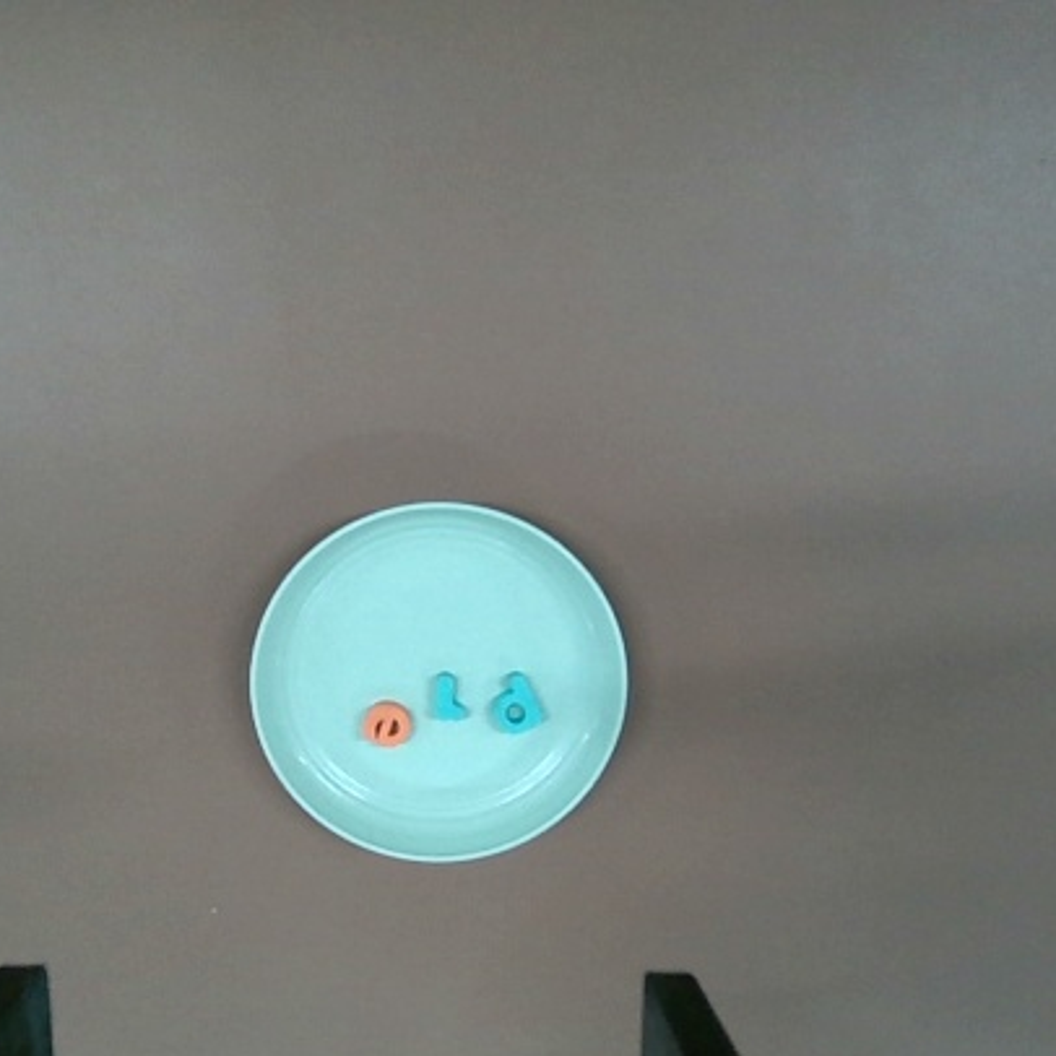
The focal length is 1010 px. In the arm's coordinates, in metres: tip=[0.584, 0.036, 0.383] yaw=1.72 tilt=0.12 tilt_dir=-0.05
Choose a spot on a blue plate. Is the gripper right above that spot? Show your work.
Blue plate: pixel (453, 612)
Where the gripper would land: (410, 576)
Offset right in the image ~ 0.022 m
Offset up in the image ~ -0.021 m
Image right, in the arm's axes = (cos(yaw), sin(yaw)) = (cos(1.72), sin(1.72)) = (-0.149, 0.989)
Image up, in the arm's axes = (-sin(yaw), cos(yaw)) = (-0.989, -0.149)
Move = offset right * image right + offset up * image up = 0.022 * (-0.149, 0.989) + (-0.021) * (-0.989, -0.149) = (0.017, 0.025) m
Goal = tip + move = (0.584, 0.036) + (0.017, 0.025) = (0.601, 0.061) m
Length of the move = sqrt(0.017**2 + 0.025**2) = 0.030 m
Lined up (within 0.02 m)? 0.030 >= 0.02, so no
